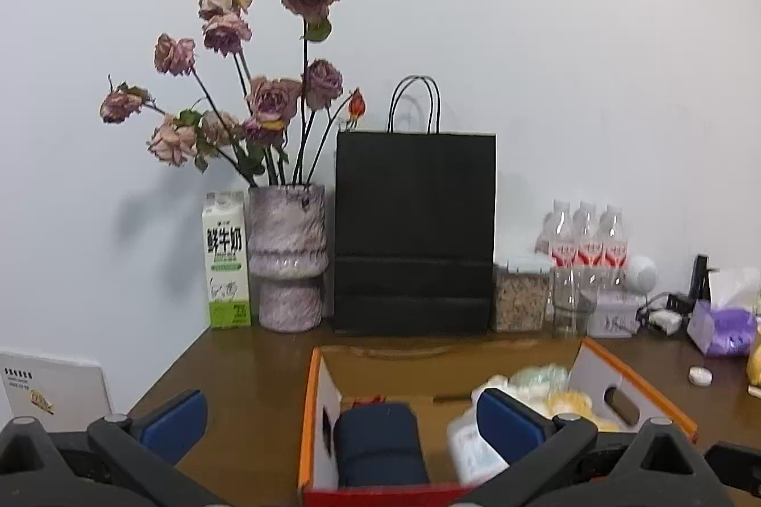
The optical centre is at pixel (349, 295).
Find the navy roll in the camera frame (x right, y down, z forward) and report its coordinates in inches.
(1.2, 5.0, 13.1)
